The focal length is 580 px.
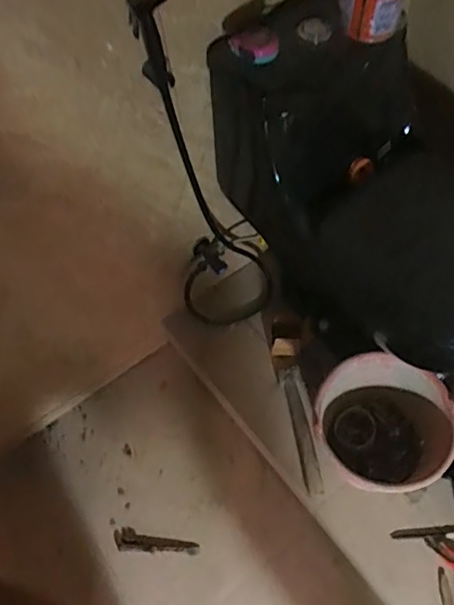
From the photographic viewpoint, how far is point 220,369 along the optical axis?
1413mm

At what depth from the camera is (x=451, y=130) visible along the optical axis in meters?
1.19

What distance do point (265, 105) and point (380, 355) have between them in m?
0.54

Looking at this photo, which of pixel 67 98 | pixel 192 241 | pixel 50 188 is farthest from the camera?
pixel 192 241

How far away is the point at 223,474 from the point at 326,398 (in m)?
0.35

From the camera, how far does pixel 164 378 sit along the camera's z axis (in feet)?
4.82

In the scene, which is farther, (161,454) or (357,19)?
(161,454)

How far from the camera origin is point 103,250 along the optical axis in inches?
50.31

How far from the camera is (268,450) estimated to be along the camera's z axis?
1319 millimetres

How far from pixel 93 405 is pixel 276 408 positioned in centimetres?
46.6

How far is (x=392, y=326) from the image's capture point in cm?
117.0

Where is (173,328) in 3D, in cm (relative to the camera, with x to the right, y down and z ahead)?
(-13.3, 6.6, 146.5)

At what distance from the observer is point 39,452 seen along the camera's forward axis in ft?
4.68

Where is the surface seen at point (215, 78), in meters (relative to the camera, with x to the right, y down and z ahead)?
(-0.020, -0.399, 1.071)

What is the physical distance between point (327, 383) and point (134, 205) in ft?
1.73

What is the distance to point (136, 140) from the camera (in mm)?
1072

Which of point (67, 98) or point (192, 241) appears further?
point (192, 241)

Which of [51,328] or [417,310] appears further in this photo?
[51,328]

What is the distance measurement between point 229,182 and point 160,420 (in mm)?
588

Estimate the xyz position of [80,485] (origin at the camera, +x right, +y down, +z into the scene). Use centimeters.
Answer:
(-34.8, 43.4, 138.2)

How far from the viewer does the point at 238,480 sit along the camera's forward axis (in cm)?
135.1

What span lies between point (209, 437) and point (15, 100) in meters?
0.83

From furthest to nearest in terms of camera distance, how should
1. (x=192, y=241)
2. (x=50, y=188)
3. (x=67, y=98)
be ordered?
(x=192, y=241) > (x=50, y=188) > (x=67, y=98)
